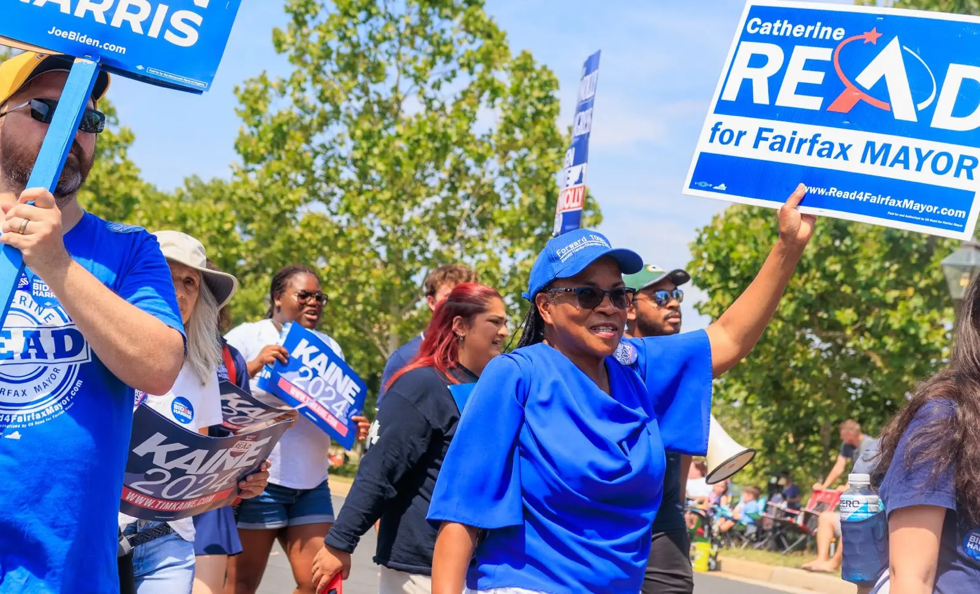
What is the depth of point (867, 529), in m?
2.957
